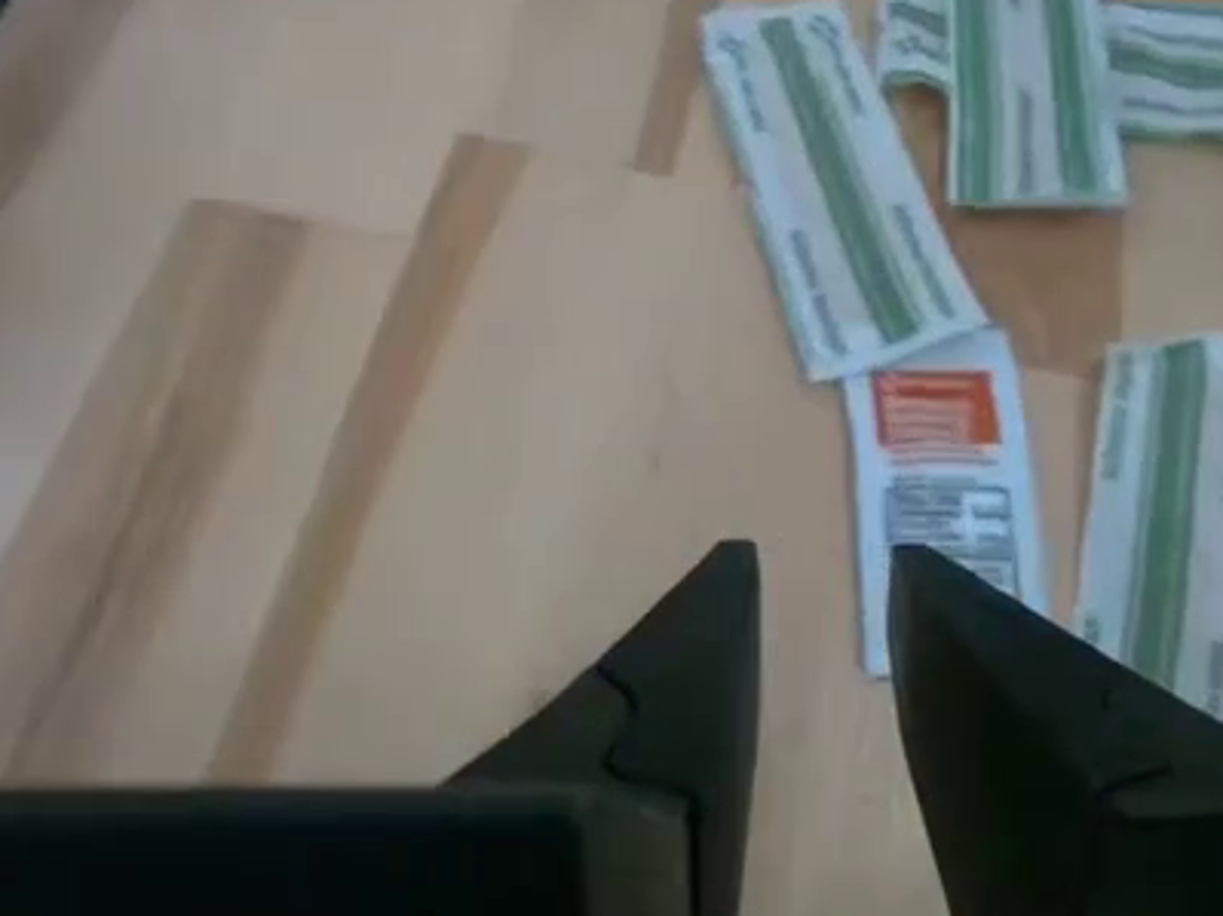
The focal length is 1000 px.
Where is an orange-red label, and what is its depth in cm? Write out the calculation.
Position in the image: (930, 405)
Edge pixels: (876, 412), (995, 408)
Apparent size = √((995 - 876)² + (412 - 408)²) = 119 px
True size ≈ 2.2 cm
Distance = focal length · true size / apparent size = 1000 · 2.2 / 119 = 18.5 cm
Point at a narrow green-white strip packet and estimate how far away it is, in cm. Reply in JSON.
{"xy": [1196, 470], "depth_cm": 17.4}
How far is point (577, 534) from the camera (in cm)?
16.6
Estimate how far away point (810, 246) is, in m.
0.192
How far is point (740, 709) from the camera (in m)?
0.076
